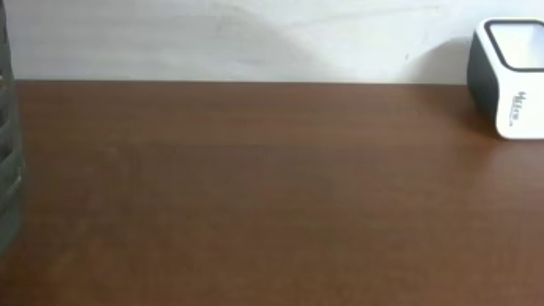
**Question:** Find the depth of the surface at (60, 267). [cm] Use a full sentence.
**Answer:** The camera is separated from the surface at (60, 267) by 35.9 cm.

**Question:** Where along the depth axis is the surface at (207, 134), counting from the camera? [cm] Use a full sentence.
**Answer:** Looking through the camera, the surface at (207, 134) is about 52.3 cm away.

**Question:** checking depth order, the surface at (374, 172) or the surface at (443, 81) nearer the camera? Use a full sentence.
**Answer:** Comparing the surface at (374, 172) with the surface at (443, 81), the nearer to the camera is the surface at (374, 172).

